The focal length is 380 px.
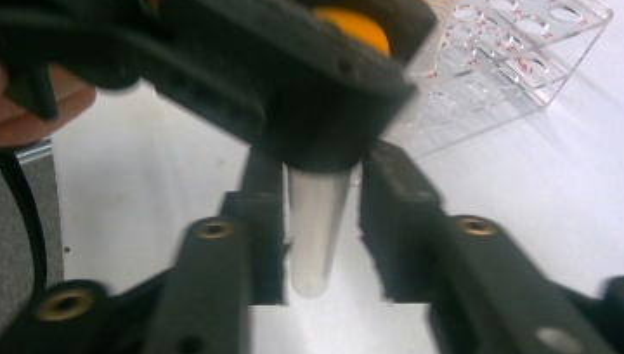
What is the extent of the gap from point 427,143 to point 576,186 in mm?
91

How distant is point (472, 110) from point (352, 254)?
0.444 feet

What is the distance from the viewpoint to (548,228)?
219 millimetres

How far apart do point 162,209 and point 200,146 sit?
0.051 m

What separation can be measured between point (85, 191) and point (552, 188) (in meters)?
0.292

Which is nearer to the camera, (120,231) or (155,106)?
(120,231)

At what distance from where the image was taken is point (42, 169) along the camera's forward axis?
41.48 inches

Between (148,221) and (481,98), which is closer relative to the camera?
(148,221)

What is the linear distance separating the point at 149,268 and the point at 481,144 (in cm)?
21.9

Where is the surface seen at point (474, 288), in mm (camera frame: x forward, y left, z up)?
(58, -24, -17)

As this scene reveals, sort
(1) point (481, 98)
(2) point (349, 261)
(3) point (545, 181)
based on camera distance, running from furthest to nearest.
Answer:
(1) point (481, 98), (3) point (545, 181), (2) point (349, 261)

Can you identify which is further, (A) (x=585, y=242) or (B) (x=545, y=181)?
(B) (x=545, y=181)

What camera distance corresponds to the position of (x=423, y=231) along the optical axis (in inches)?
3.09

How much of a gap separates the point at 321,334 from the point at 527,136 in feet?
0.613

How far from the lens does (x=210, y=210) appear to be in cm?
22.8

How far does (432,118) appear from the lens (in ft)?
0.853

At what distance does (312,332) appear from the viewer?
0.189m

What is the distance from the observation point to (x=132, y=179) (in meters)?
0.242

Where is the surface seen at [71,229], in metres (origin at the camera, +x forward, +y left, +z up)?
(0.223, 0.146, -0.032)

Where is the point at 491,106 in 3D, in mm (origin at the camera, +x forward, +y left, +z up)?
(265, -124, 49)

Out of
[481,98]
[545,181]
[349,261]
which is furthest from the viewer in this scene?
[481,98]

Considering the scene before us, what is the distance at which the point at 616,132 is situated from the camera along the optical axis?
25.7 centimetres

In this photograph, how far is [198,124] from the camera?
0.878ft
